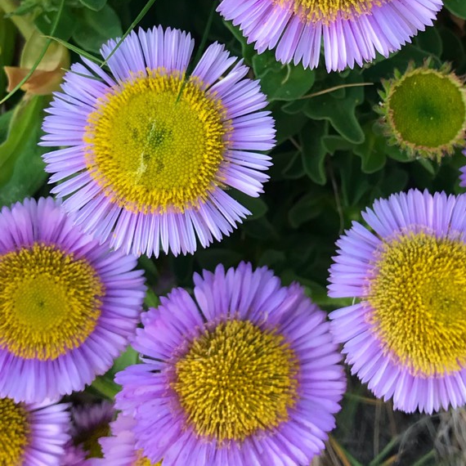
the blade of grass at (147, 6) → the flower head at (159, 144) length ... 0.9 in
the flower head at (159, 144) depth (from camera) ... 6.2 in
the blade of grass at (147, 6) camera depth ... 6.3 in
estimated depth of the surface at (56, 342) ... 6.6 in
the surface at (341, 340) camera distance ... 6.5 in
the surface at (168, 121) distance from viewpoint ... 6.2 in
